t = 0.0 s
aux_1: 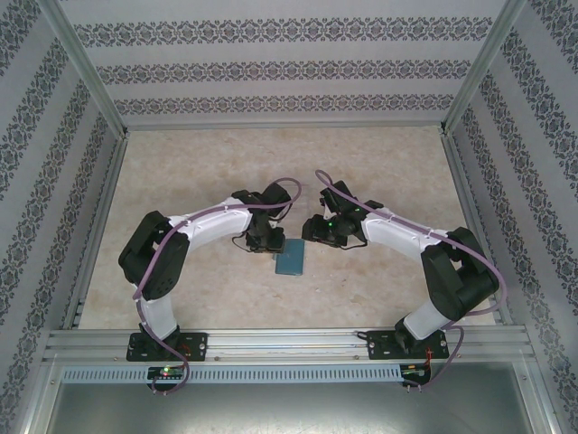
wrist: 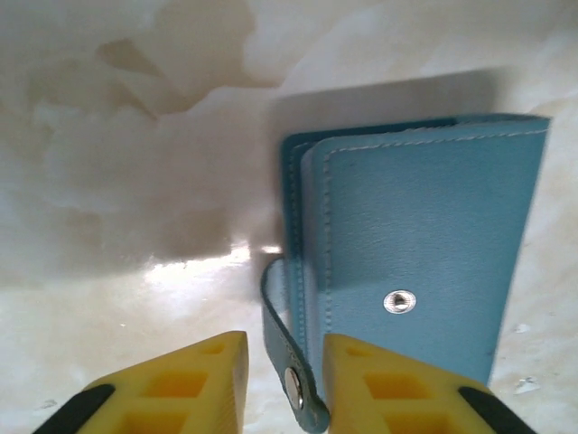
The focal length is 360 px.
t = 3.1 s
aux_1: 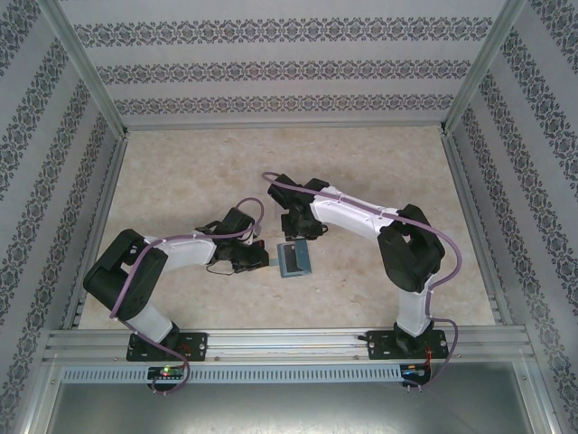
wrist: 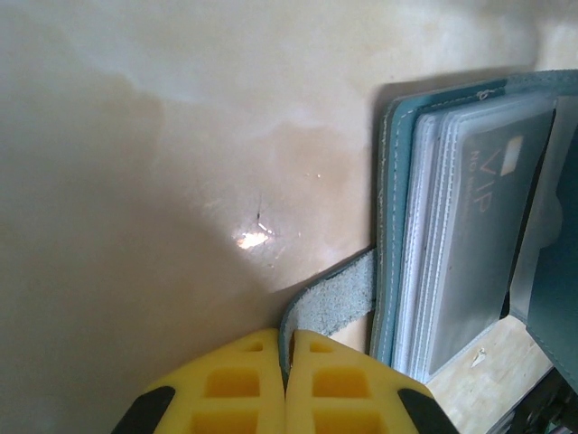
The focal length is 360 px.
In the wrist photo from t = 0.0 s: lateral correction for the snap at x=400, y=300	Right.
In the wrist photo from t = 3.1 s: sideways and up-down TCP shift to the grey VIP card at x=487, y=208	Right 5.7cm; up 3.1cm.
